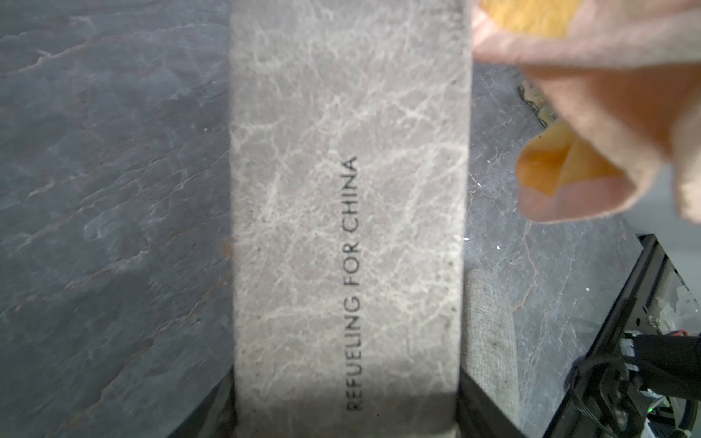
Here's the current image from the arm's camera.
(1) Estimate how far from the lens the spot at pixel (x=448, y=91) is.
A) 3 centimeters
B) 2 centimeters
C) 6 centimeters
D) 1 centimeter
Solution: C
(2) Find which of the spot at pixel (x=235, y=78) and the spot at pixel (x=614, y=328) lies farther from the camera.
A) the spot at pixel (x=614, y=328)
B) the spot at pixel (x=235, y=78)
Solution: A
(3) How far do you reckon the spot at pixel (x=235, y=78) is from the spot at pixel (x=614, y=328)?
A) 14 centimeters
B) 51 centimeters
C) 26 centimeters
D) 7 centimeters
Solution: B
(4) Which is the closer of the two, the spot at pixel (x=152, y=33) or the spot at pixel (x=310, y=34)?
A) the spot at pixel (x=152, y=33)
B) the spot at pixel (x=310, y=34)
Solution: B
